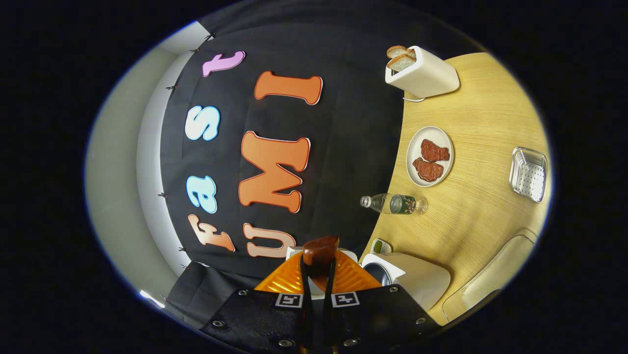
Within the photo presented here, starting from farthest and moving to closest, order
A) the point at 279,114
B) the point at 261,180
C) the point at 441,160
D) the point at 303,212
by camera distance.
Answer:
the point at 303,212, the point at 261,180, the point at 279,114, the point at 441,160

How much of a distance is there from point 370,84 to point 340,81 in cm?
14.1

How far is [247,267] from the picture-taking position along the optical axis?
0.862 m

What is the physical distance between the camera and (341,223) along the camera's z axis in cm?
78.1

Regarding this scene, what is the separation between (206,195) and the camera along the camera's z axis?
700mm

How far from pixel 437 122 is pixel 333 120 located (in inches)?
16.53

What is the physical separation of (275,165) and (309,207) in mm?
269

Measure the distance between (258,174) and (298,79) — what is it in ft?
1.709

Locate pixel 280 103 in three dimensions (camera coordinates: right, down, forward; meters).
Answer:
(-0.156, -0.373, 0.590)

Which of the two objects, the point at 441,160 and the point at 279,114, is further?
the point at 279,114

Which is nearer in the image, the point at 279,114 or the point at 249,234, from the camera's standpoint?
the point at 279,114

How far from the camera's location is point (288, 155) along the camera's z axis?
657 millimetres

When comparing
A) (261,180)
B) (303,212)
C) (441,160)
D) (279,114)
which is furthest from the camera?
(303,212)

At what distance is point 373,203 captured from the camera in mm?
395

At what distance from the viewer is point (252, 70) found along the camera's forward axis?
1.716 ft

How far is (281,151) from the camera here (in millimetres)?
651

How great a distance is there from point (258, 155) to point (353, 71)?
0.627 meters

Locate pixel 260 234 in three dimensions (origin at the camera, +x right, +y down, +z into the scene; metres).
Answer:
(-0.310, 0.338, 0.780)

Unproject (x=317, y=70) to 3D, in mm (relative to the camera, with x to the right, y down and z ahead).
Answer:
(2, -563, 545)

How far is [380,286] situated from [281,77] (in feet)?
2.579

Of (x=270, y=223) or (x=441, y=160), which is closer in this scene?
(x=441, y=160)

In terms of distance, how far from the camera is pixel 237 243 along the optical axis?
0.799 metres

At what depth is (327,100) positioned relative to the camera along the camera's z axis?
0.597 meters
